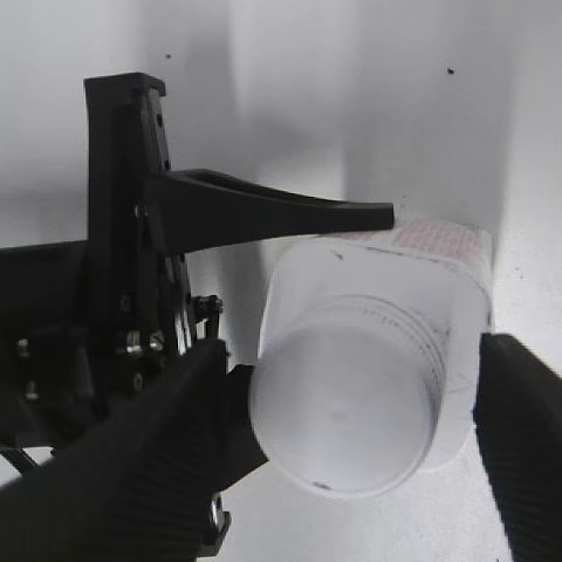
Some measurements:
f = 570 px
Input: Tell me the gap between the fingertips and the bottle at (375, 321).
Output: Measured at the fingertips, my distance to the bottle at (375, 321) is 0.015 m.
